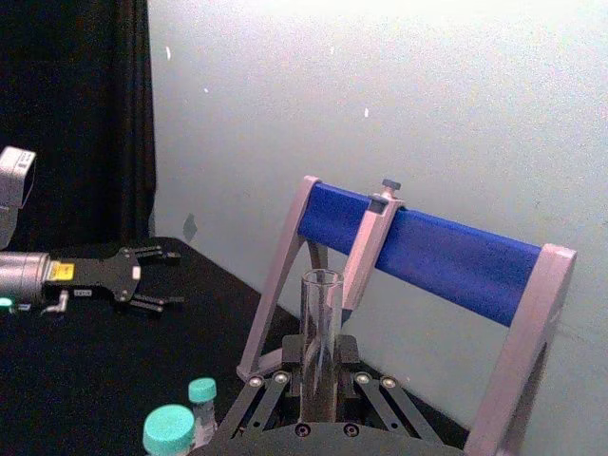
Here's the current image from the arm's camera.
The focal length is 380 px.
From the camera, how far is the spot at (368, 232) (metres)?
0.364 metres
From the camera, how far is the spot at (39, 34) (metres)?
0.830 metres
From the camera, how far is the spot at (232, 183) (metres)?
0.775 metres
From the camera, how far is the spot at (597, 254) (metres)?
0.352 metres
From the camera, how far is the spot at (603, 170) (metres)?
0.341 metres
